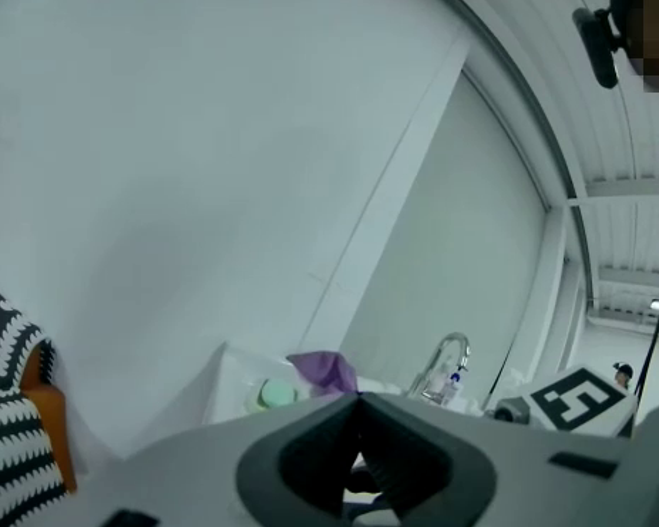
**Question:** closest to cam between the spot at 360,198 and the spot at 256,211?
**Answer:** the spot at 256,211

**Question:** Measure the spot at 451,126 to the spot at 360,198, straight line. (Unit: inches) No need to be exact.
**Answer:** 33 in

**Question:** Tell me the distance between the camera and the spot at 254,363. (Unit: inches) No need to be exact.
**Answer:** 16 in

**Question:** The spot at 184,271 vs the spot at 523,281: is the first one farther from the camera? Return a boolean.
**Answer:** false

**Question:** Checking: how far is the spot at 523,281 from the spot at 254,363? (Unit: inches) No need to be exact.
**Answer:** 70 in

